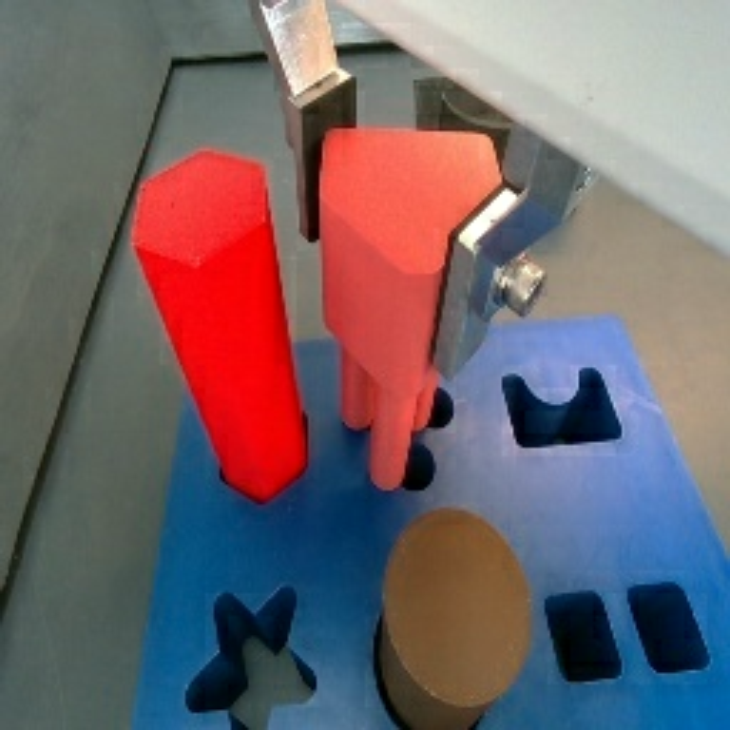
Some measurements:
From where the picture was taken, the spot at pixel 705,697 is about 15.5 centimeters away.
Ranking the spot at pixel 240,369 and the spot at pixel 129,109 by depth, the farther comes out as the spot at pixel 129,109.
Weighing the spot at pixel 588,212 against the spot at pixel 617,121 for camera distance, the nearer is the spot at pixel 617,121.
